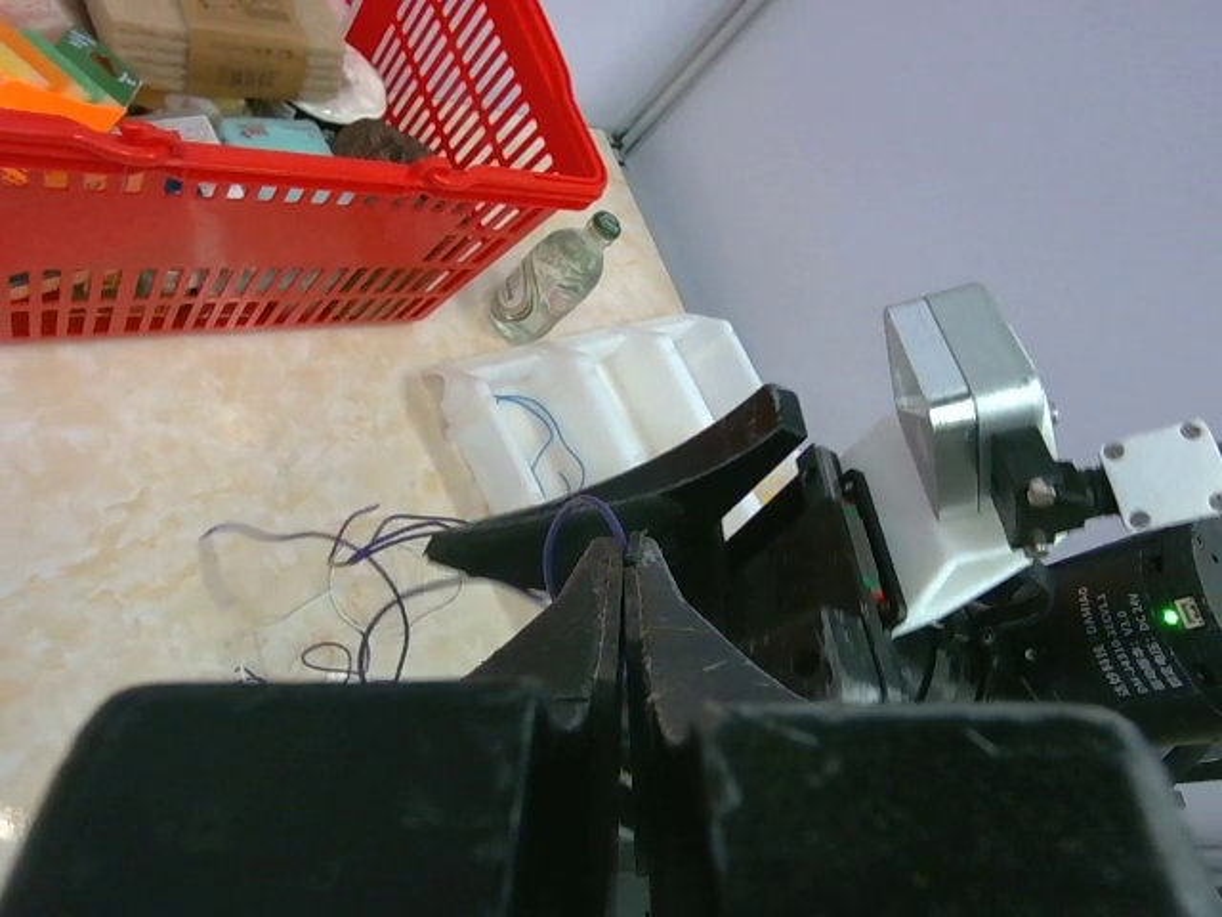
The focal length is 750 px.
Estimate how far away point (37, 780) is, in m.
0.407
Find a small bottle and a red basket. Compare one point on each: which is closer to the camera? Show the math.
Small bottle: at (558, 276), depth ≈ 66.7 cm
Red basket: at (172, 234), depth ≈ 41.7 cm
Comparison: 41.7 < 66.7
Closer: red basket
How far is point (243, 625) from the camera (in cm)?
50.0
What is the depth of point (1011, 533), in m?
0.170
